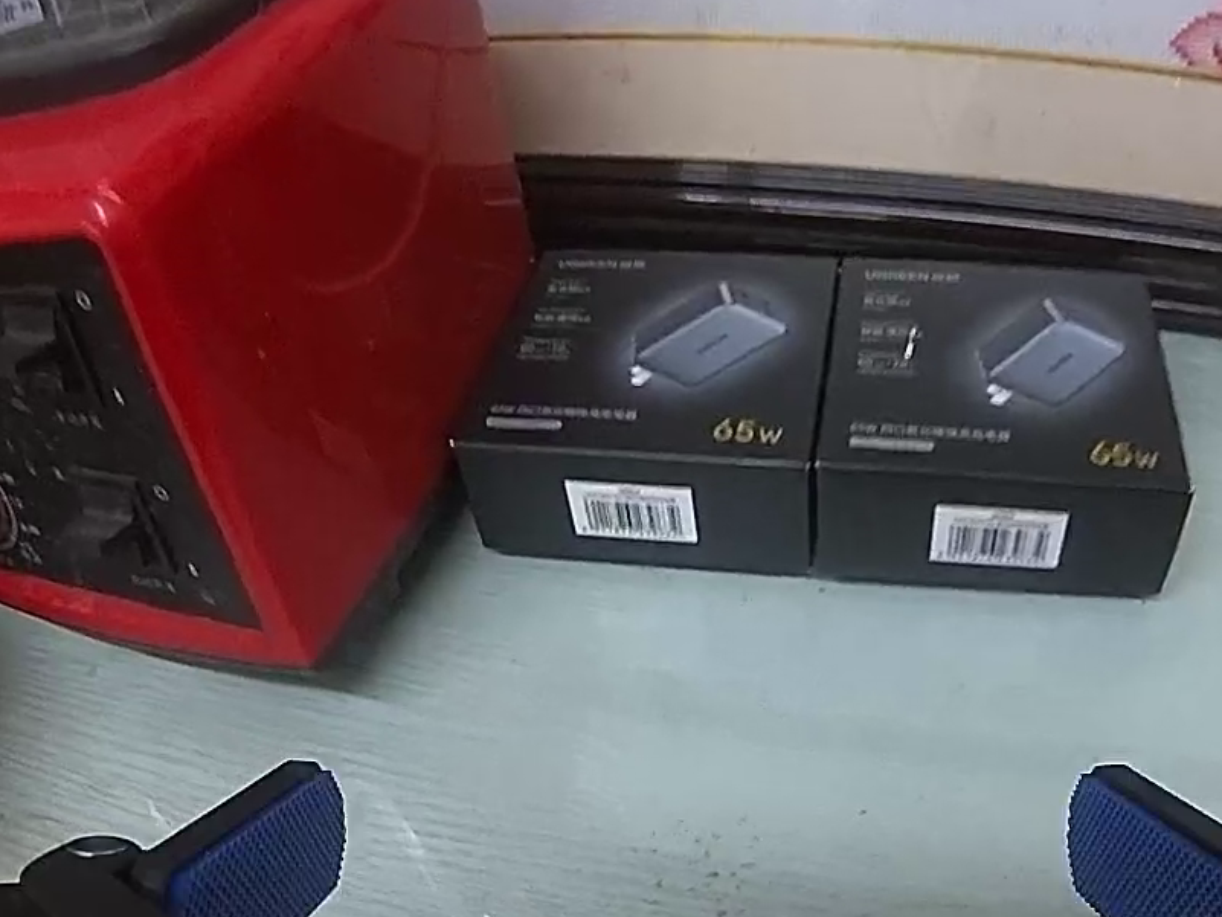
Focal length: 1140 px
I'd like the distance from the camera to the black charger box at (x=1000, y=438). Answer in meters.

0.295

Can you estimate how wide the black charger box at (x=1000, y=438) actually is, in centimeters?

9.9

